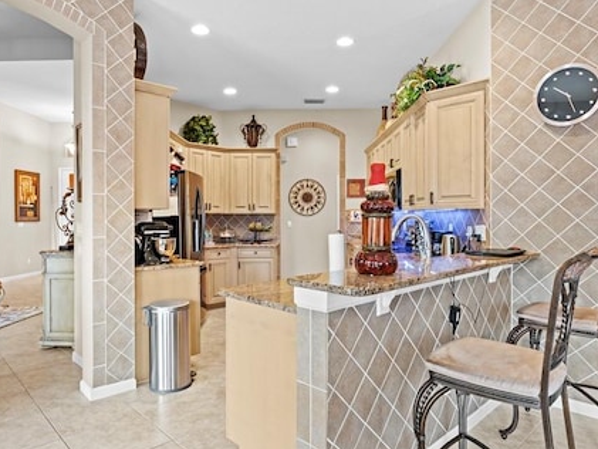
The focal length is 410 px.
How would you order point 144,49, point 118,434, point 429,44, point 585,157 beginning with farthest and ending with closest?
1. point 429,44
2. point 144,49
3. point 585,157
4. point 118,434

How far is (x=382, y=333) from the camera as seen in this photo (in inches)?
70.7

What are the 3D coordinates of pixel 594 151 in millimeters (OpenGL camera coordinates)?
(1898, 473, -2721)

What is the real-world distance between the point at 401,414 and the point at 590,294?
5.62ft

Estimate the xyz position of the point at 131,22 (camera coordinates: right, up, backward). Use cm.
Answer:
(-126, 152, -299)

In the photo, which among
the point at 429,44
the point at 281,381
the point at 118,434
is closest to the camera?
the point at 281,381

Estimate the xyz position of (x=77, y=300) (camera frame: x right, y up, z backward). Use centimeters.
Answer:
(-189, -64, -337)

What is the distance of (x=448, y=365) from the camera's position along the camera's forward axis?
5.25ft

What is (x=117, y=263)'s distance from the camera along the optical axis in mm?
2901

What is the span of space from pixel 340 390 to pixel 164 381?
1.80 m

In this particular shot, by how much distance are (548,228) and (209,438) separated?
260 cm

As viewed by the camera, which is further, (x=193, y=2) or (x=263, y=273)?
(x=263, y=273)

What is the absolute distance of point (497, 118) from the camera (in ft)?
10.2

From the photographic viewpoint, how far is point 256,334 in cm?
187

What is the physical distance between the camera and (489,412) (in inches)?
106

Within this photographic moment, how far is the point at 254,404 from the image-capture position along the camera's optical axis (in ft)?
6.24

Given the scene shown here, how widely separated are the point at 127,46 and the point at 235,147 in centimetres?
379

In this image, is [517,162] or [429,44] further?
[429,44]

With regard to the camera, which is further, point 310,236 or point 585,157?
point 310,236

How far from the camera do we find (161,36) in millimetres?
3885

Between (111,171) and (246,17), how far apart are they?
71.2 inches

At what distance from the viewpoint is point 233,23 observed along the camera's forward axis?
3646mm

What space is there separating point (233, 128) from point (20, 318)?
4.10 m
